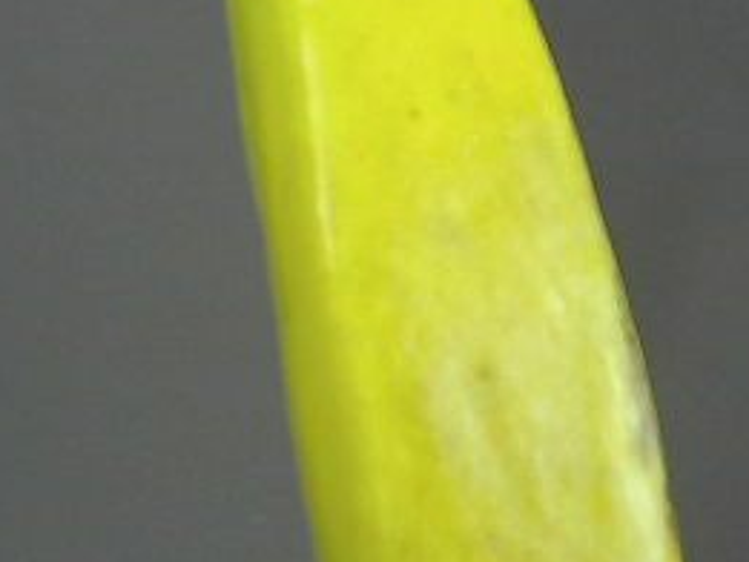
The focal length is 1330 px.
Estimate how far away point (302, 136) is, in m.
0.130
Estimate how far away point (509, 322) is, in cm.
12.5
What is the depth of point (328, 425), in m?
0.124
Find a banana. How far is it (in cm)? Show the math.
Pixel: (469, 388)
Endpoints: (279, 335), (619, 280)
Span in pixels = √((619 - 279)² + (335 - 280)²) = 344 px
True span ≈ 3.4 cm
Depth = focal length · true span / span in pixels = 1330 · 3.4 / 344 = 13.1 cm
